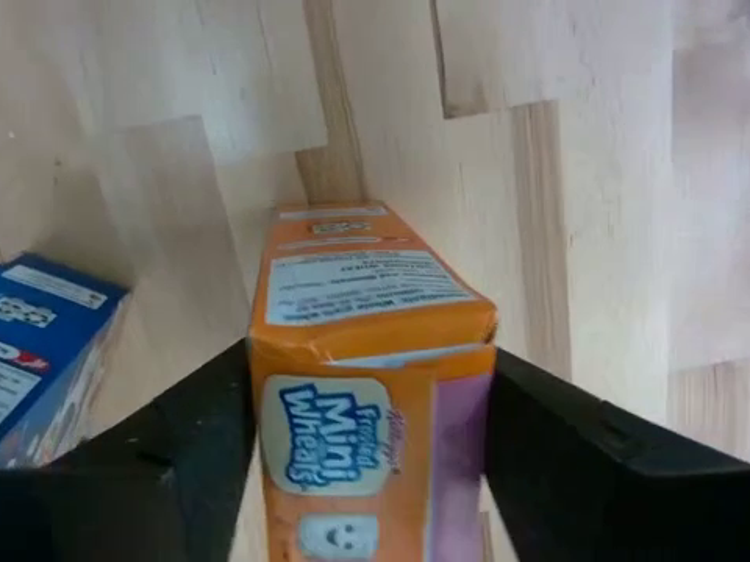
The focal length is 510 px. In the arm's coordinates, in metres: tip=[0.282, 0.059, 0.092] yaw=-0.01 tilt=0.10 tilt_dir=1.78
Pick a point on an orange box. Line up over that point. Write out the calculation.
Orange box: pixel (374, 327)
Where the gripper would land: (372, 364)
Gap right in the image ≈ -0.002 m
Gap up in the image ≈ 0.016 m
Image right, in the arm's axes = (cos(yaw), sin(yaw)) = (cos(-0.01), sin(-0.01)) = (1.000, -0.010)
Image up, in the arm's axes = (-sin(yaw), cos(yaw)) = (0.010, 1.000)
Move = gap right * image right + gap up * image up = -0.002 * (1.000, -0.010) + 0.016 * (0.010, 1.000) = (-0.002, 0.016) m
Target = tip + move = (0.282, 0.059) + (-0.002, 0.016) = (0.280, 0.075) m
Distance to move = sqrt((-0.002)^2 + 0.016^2) = 0.016 m
Lined up to begin with (within 0.02 m)? 0.016 < 0.02, so yes
